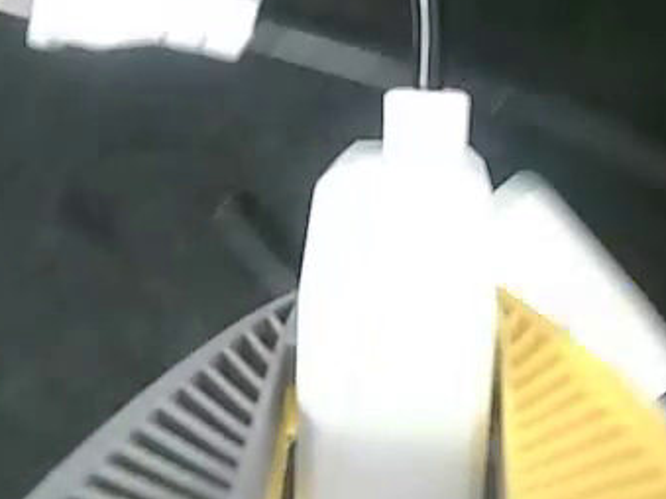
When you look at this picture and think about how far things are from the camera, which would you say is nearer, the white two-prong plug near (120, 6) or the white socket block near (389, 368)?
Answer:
white socket block
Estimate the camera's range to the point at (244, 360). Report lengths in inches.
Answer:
4.6
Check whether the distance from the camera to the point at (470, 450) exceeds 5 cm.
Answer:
yep
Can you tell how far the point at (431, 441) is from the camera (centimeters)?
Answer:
11.7
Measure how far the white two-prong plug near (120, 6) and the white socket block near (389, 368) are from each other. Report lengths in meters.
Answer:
0.091
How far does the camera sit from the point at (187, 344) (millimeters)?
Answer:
195
